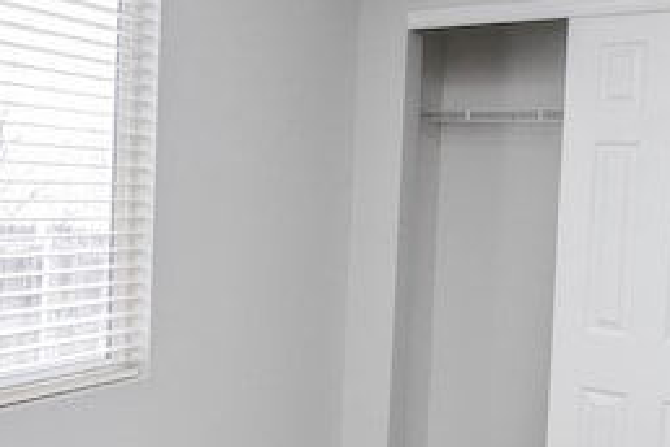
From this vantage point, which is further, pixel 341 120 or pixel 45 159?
pixel 341 120

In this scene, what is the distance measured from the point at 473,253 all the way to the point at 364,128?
2.95 feet

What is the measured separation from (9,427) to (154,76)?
1.01m

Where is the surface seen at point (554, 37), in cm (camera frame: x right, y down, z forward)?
(94, -80, 335)

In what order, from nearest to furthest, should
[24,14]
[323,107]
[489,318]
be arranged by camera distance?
[24,14], [323,107], [489,318]

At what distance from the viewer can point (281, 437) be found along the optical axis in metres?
2.89

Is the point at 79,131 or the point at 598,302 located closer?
the point at 79,131

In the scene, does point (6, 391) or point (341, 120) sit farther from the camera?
point (341, 120)

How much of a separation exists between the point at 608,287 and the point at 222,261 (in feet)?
4.26

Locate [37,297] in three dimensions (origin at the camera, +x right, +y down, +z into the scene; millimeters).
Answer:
(-766, 190, 2092)

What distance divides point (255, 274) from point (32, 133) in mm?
932

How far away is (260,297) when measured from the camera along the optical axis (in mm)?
2742

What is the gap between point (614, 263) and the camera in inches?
104

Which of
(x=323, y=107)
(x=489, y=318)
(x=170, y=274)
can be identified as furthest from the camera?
(x=489, y=318)

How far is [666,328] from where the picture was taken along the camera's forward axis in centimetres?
256

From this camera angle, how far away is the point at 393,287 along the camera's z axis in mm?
3062

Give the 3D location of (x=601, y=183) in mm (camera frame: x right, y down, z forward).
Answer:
(909, -138, 2667)

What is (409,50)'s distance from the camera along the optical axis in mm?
3025

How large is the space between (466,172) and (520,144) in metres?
0.29

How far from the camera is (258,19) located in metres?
2.64

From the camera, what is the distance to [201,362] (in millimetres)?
2520

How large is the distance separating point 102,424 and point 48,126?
0.81m

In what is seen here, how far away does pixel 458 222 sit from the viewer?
3675 millimetres
